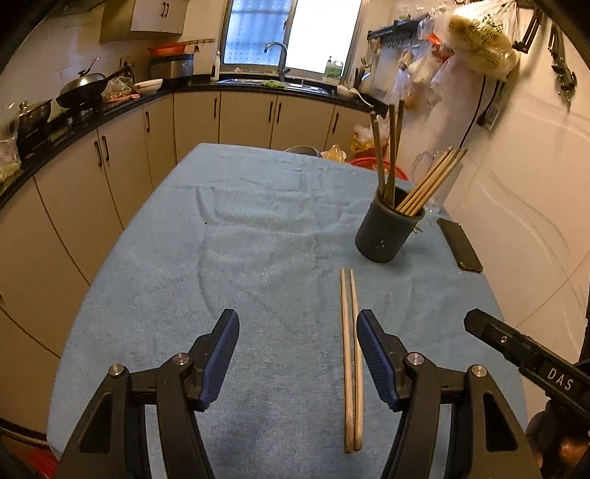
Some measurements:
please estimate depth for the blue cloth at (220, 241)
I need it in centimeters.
Estimated at 32.1 centimeters.
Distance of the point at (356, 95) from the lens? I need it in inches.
Maybe 51.2 inches.
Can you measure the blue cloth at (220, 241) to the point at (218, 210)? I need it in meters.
0.074 meters
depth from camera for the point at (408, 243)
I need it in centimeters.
Around 40.2 centimeters.
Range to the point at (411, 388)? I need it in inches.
Its depth is about 2.4 inches.
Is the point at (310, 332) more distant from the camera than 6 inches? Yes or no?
Yes
